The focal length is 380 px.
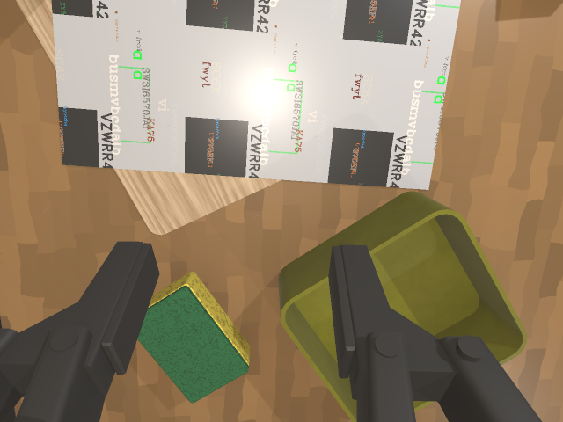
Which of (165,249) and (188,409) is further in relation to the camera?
(188,409)

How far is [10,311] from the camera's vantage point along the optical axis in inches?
13.19

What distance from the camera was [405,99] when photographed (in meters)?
0.301

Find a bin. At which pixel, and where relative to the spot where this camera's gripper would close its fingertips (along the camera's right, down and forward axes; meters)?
(413, 280), offset (0.125, 0.049, 0.240)

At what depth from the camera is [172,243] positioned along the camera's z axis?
0.325m

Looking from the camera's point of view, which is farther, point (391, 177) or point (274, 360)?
point (274, 360)

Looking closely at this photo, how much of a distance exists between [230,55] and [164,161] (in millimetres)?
96

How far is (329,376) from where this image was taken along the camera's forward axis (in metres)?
0.302

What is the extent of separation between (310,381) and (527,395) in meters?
0.215

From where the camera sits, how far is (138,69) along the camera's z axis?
28.8cm

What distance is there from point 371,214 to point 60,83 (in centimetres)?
26.3

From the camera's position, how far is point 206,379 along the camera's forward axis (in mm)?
318

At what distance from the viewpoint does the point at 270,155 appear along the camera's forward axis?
1.009 feet

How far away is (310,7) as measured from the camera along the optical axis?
0.925 ft

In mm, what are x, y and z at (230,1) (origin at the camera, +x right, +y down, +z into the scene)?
(-37, -153, 279)

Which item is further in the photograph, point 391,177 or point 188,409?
point 188,409

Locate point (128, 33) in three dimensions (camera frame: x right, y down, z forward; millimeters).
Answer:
(-112, -130, 282)

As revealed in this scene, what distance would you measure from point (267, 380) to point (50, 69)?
31.9 centimetres

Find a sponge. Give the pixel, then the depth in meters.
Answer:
(193,338), 0.309 meters
